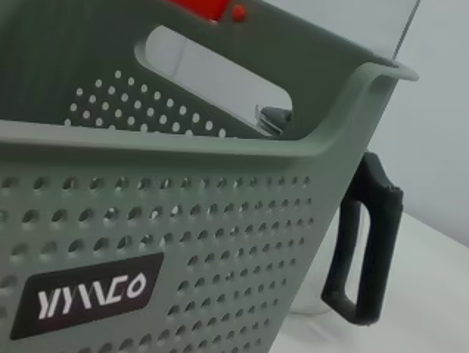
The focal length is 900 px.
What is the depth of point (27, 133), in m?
0.23
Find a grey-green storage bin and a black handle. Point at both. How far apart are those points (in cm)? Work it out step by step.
Grey-green storage bin: at (47, 291), depth ≈ 26.8 cm
Black handle: at (372, 191), depth ≈ 56.7 cm
Offset in the image plane ≈ 13.1 cm
Depth offset = 56.7 - 26.8 = 29.9 cm
Straight-line distance = √(offset in the image plane² + depth offset²) = √(13.1² + 29.9²) = 32.6 cm
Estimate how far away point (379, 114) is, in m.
0.40
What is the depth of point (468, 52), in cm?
96.2
